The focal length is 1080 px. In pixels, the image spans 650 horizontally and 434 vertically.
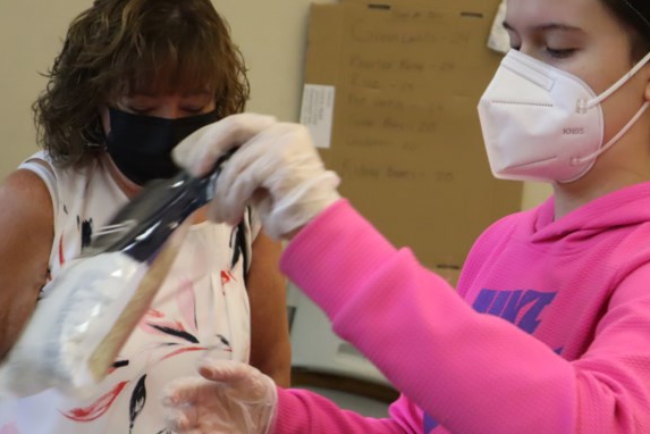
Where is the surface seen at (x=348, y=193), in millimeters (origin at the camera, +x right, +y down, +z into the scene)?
(64, -62, 2917)

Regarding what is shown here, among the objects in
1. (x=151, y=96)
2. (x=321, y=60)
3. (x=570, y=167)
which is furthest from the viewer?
(x=321, y=60)

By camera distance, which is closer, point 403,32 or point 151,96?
point 151,96

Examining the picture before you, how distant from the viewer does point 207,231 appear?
165 cm

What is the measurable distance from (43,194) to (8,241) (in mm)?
89

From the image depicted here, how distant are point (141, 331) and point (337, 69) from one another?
1.48 metres

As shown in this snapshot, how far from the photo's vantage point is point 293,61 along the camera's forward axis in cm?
291

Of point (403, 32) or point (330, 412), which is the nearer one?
point (330, 412)

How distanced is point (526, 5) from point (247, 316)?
2.79 feet

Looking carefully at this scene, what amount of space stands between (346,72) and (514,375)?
7.31 feet

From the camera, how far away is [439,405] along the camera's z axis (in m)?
0.73

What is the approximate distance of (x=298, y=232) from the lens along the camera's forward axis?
786 millimetres

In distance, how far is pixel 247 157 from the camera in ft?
2.71

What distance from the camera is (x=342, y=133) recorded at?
2.90 m

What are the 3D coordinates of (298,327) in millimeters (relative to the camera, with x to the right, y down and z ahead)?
(-70, 295, 2876)

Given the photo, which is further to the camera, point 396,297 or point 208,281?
point 208,281

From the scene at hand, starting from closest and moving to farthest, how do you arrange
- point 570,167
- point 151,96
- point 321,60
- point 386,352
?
point 386,352 → point 570,167 → point 151,96 → point 321,60

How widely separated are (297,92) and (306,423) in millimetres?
1911

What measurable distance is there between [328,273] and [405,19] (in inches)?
87.8

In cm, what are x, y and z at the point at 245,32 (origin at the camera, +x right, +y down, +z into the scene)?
(-21, -49, 288)

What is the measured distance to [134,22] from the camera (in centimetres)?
164

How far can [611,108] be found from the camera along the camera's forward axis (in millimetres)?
997

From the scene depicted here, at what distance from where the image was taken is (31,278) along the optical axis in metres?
1.58
